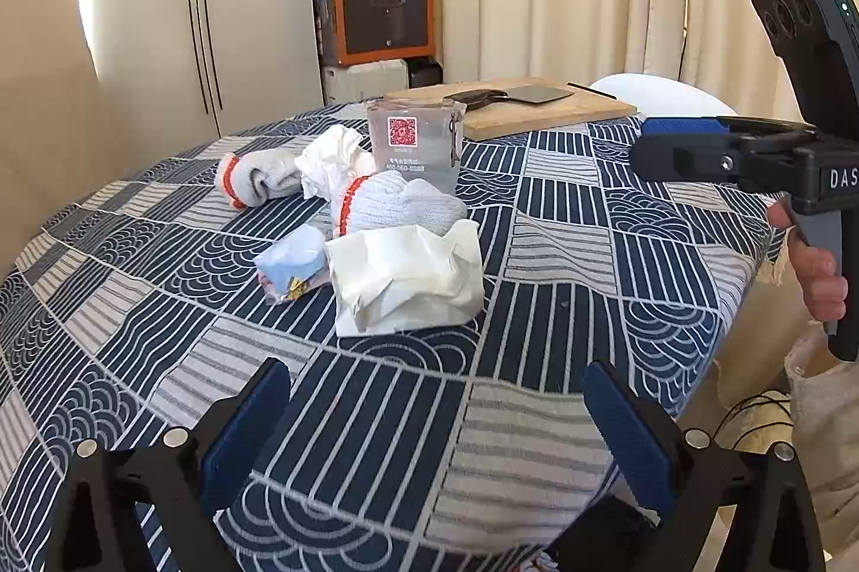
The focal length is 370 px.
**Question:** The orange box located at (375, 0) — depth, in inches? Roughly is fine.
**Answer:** It's about 45 inches away.

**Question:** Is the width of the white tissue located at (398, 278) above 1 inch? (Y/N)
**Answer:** Y

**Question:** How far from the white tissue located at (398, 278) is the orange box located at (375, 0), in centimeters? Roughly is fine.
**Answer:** Close to 143 centimeters.

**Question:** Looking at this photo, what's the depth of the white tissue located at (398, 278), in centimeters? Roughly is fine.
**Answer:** 15 centimeters, roughly.

